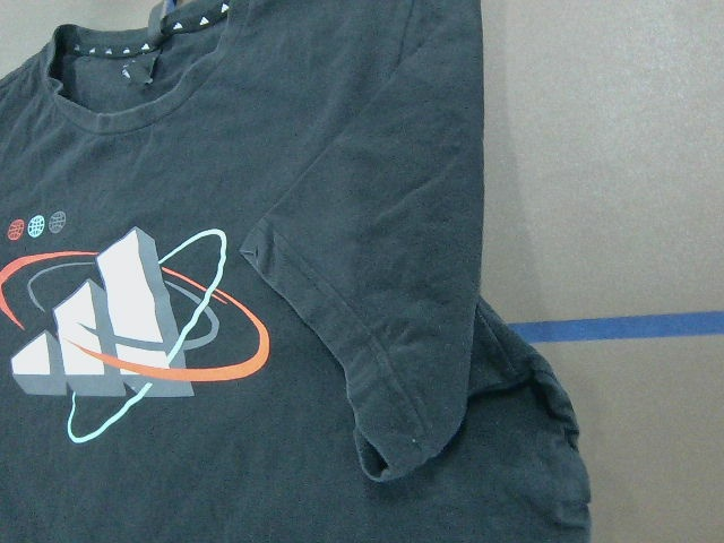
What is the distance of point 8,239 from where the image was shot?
0.415 meters

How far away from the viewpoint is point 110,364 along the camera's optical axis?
34.3 cm

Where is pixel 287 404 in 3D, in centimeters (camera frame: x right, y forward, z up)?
(-4.1, 28.6, -7.4)

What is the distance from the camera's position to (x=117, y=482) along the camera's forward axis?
315 millimetres

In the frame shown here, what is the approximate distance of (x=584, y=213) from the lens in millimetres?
256

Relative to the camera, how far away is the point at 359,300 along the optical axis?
274mm

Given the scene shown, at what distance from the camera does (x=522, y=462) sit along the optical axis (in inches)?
9.11

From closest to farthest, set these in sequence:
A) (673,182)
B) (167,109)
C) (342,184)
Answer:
(673,182) → (342,184) → (167,109)

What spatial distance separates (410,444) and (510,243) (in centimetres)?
11.3

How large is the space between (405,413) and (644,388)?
106 mm

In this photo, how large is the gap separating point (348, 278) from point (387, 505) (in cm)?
11.4

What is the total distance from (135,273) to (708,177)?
0.337 meters

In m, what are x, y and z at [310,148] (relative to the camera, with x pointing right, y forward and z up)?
(-0.033, 0.323, 0.075)

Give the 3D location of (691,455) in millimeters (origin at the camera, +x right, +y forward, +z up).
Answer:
(136, 216, -77)

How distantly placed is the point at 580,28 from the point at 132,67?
1.016ft

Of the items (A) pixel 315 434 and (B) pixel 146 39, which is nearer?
(A) pixel 315 434

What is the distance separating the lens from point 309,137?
0.325m

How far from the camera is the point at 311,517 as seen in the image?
26.3 cm

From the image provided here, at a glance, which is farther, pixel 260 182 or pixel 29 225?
pixel 29 225

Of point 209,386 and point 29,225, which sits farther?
point 29,225

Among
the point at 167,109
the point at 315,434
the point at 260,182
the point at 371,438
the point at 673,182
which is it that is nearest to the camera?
the point at 371,438

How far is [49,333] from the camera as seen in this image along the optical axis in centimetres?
37.4

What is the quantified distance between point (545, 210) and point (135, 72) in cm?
31.3
